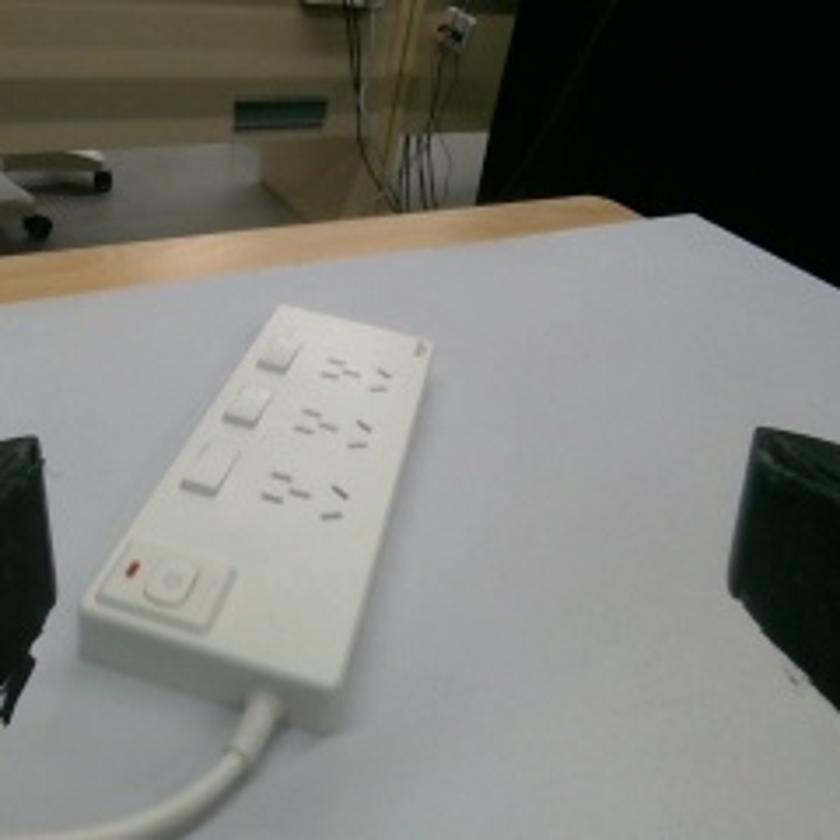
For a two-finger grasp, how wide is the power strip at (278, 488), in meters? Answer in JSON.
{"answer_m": 0.085}

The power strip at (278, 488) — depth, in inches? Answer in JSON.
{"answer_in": 11.4}

